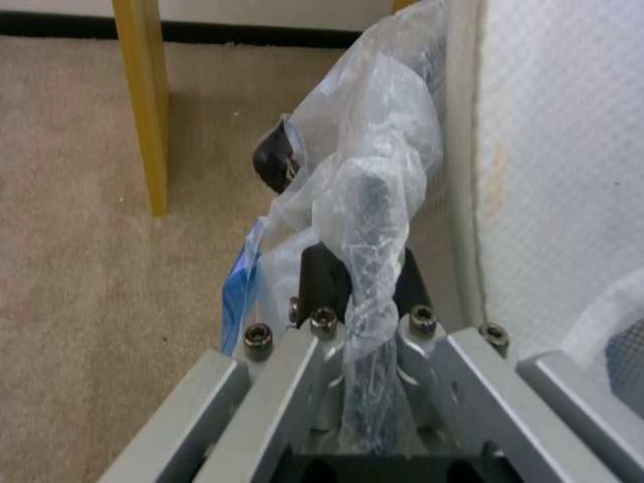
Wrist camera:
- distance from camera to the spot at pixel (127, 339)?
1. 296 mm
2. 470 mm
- 2.
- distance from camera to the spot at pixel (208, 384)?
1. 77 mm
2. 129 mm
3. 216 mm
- 1.
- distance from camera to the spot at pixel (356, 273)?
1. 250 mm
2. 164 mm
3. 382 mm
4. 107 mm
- 4.
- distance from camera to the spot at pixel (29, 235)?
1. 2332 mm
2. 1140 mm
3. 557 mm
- 3.
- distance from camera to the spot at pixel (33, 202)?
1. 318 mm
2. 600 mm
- 2.
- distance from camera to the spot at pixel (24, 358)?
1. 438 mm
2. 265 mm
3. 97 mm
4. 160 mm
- 1.
